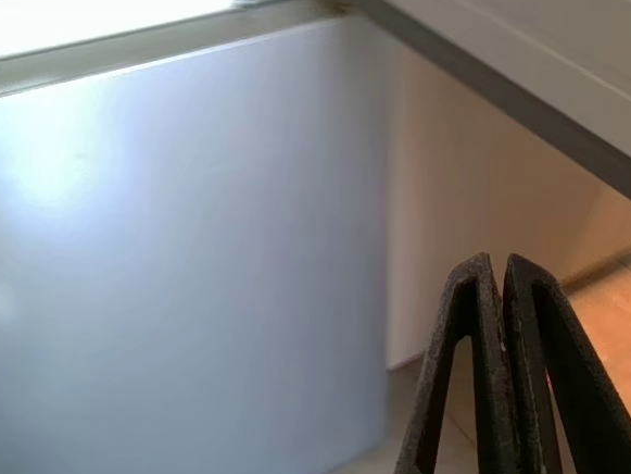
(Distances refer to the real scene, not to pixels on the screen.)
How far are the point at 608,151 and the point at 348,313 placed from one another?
0.564 meters

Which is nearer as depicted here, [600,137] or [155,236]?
[600,137]

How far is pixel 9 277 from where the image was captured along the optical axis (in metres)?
0.693

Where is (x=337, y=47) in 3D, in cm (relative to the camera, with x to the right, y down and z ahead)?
(2.5, -18.8, 72.4)

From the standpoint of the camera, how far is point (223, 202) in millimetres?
762

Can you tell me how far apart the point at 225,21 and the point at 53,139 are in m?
0.189

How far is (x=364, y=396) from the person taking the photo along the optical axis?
1102 mm

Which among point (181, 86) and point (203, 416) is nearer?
point (181, 86)

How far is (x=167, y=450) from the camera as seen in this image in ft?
3.054

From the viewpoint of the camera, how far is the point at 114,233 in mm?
719

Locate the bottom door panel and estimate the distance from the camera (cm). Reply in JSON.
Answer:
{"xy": [58, 287], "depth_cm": 72.3}

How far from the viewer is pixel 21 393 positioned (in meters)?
0.771

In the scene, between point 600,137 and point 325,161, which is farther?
point 325,161

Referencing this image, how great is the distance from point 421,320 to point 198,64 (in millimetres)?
618

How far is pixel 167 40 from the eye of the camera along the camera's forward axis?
67.4cm

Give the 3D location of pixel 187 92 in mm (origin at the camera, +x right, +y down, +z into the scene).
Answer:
(-112, -128, 676)

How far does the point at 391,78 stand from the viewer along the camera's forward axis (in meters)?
0.777

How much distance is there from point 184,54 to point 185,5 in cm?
6.9
